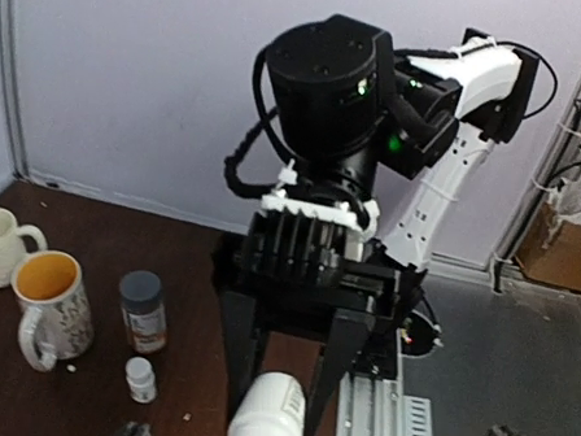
Estimate how far the dark-capped bottle located at (143,310) lies from the small white bottle located at (140,379) in the physical scene.
Answer:
8.2 cm
is the spot at pixel (549,120) more distant from the lens than the dark-capped bottle located at (143,310)
(Y/N)
Answer:
Y
How far from the camera would you say the small white bottle located at (140,379) is?
Answer:
45.8 cm
How far does the spot at pixel (202,225) lie from the point of view of this shot?
Answer:
78.4 cm
If I'm looking through this camera, how far away is the spot at pixel (400,376)?
Answer:
58.1 cm
